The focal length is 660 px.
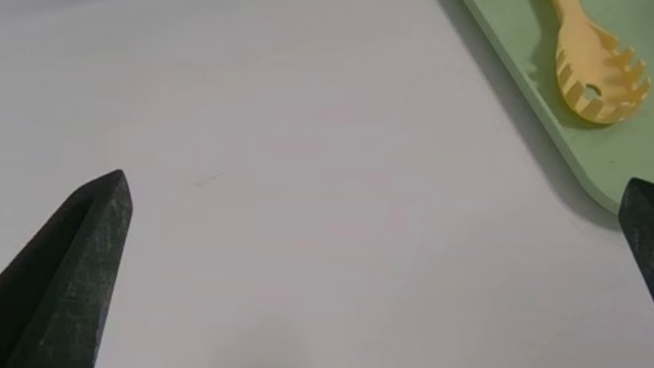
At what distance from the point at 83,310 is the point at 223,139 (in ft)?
0.672

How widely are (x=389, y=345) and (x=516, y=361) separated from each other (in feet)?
0.158

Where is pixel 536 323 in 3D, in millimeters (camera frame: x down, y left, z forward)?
(54, -81, 255)

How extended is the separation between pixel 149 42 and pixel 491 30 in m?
0.167

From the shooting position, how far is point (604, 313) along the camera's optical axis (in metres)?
0.258

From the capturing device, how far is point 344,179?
289 mm

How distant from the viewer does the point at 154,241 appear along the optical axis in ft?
0.895

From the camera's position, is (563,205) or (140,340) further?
(563,205)

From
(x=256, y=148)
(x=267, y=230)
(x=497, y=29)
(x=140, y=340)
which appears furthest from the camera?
(x=497, y=29)

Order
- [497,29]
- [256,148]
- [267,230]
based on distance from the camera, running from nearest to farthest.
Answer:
1. [267,230]
2. [256,148]
3. [497,29]

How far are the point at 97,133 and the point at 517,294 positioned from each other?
0.642 feet

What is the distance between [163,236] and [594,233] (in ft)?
0.589

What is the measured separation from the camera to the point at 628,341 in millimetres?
252

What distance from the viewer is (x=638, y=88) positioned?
0.297 m

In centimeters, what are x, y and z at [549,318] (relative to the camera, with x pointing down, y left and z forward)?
(5.3, -8.7, 25.6)

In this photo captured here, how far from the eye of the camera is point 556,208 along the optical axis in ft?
0.927

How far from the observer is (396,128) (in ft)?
0.996

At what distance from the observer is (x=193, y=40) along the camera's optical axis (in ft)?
1.087

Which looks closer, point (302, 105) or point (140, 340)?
point (140, 340)

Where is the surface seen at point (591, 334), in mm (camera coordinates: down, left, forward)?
(58, -102, 253)

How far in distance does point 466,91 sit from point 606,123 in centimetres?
6.4

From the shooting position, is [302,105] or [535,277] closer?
[535,277]

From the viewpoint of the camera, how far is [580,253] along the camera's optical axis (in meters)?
0.271
